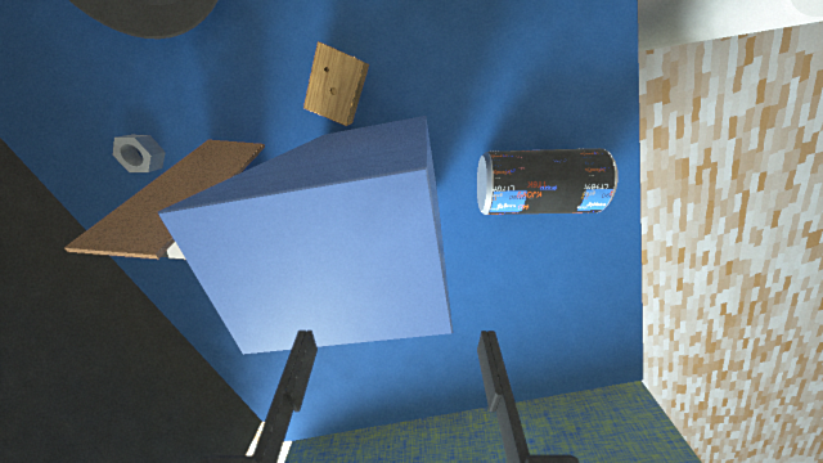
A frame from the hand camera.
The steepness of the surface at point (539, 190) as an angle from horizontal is 3°.
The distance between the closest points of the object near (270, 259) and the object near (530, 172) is 4.6 cm.
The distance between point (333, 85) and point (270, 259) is 21.2 cm.
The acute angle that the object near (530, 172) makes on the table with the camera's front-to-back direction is 83°.
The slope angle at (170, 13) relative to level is 31°.
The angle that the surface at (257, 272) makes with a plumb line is 90°.
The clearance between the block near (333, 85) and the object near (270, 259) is 0.6 cm.
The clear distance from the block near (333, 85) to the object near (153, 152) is 19.0 cm.
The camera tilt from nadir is 26°.
